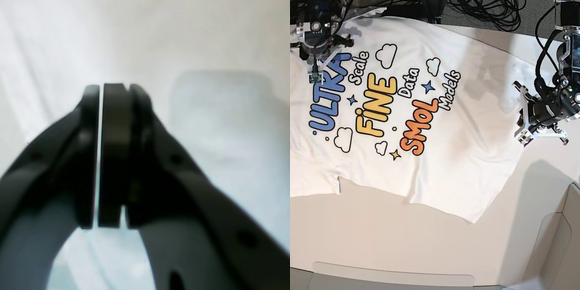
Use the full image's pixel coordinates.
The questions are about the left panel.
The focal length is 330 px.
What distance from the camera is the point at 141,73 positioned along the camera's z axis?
17.1 centimetres

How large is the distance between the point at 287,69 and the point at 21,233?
0.139m

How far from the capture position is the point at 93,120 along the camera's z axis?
98mm

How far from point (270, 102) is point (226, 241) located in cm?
11.5

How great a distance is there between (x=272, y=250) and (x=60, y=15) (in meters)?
0.152

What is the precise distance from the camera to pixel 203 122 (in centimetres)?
17.3

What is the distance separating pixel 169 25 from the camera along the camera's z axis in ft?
0.536

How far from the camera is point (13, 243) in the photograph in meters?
0.065

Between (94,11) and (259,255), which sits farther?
(94,11)

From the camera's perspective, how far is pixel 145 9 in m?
0.162

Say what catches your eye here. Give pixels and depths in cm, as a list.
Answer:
- white cloth (204, 0): 15.7 cm

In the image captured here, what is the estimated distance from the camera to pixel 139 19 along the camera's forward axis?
164 mm

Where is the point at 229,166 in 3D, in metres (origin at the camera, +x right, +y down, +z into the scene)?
(0.043, 0.011, 0.176)

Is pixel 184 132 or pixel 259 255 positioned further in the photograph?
pixel 184 132

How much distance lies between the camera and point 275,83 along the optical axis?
0.529 feet

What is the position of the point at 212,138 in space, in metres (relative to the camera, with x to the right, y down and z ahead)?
(0.034, -0.004, 0.174)

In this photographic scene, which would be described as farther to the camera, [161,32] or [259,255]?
[161,32]
